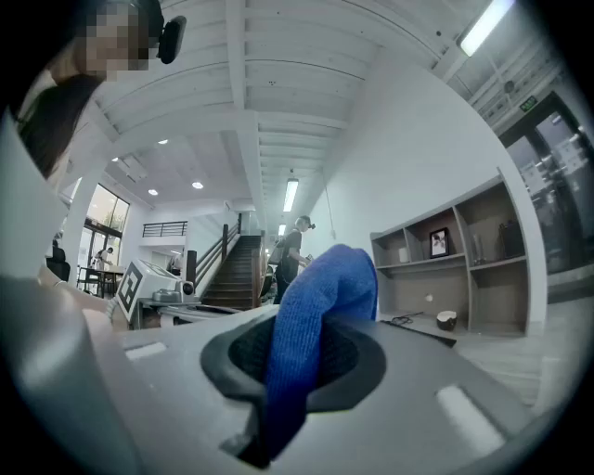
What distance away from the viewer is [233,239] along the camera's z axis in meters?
4.875

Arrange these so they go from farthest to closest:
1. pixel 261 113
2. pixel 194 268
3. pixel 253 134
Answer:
1. pixel 194 268
2. pixel 253 134
3. pixel 261 113

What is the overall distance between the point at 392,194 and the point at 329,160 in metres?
1.464

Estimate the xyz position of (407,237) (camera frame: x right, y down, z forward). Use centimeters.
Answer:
(63.8, 0.8, 69.3)

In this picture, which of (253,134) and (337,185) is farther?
(337,185)

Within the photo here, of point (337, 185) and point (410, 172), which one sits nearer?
point (410, 172)

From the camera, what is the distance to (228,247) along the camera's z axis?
451.9 cm

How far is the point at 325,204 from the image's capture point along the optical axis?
7.867 feet

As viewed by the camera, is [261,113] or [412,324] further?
[261,113]

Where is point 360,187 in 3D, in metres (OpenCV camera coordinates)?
(0.670, -0.523, 1.384)

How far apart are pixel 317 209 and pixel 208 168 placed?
2665 millimetres

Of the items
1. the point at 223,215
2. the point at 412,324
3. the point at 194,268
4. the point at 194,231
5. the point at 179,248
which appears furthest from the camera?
the point at 223,215

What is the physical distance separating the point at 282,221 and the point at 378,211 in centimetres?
370.7

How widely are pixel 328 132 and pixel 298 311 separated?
2311mm

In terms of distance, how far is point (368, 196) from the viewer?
4.126ft

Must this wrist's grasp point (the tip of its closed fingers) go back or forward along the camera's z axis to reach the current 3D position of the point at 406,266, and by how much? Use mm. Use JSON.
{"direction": "forward", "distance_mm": 695}

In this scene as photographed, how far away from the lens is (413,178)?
2.451 feet

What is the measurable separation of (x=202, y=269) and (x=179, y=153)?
103.44 inches

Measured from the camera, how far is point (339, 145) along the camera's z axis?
1747 mm

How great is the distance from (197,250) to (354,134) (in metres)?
3.658

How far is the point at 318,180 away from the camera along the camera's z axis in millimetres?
2631

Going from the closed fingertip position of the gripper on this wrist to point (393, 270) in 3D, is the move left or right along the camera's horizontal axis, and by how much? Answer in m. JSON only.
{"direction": "right", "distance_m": 0.717}

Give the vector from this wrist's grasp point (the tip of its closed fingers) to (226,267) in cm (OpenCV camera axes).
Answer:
(-205.4, 85.0, 366.0)

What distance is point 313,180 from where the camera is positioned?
2801mm

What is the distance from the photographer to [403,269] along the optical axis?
825 mm

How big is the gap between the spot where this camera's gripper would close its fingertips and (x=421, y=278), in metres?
0.994

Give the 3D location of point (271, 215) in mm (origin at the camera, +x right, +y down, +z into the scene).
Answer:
(-812, -643, 4226)
